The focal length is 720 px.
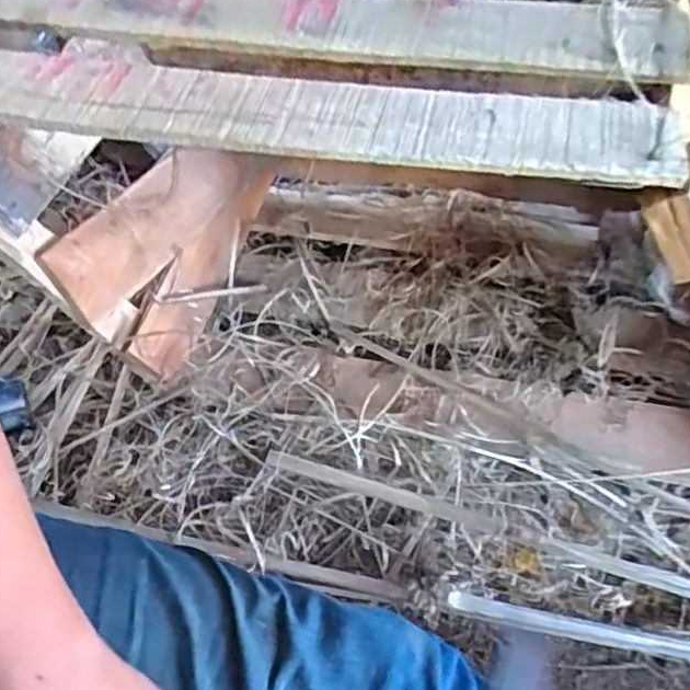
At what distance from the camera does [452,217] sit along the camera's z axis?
897mm

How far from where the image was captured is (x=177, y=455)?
0.69m

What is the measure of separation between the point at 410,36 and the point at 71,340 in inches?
18.07

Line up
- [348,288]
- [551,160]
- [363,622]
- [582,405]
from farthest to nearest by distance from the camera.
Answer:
[348,288] → [582,405] → [551,160] → [363,622]

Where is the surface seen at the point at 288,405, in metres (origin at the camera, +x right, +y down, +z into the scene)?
(-0.058, 0.063, 0.713)

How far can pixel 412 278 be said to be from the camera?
0.83 meters

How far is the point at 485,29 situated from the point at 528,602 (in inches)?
18.89

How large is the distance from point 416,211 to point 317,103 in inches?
14.99

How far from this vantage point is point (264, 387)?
28.63 inches

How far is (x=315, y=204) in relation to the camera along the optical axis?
910 mm

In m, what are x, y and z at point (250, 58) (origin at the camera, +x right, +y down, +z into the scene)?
(-0.076, -0.214, 0.586)

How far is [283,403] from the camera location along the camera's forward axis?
2.347 feet

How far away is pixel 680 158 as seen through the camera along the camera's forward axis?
0.50m

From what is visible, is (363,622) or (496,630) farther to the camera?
(496,630)

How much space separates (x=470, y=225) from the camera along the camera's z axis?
2.897 ft

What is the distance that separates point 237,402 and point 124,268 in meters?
0.17

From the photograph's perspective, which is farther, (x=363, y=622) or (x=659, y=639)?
(x=659, y=639)

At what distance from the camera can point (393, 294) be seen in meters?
0.82

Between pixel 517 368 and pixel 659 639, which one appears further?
pixel 517 368

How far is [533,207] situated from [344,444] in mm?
381

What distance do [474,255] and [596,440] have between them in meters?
0.24

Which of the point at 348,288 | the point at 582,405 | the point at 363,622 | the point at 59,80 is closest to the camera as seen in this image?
the point at 363,622

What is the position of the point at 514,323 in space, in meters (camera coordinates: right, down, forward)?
(0.169, -0.016, 0.779)
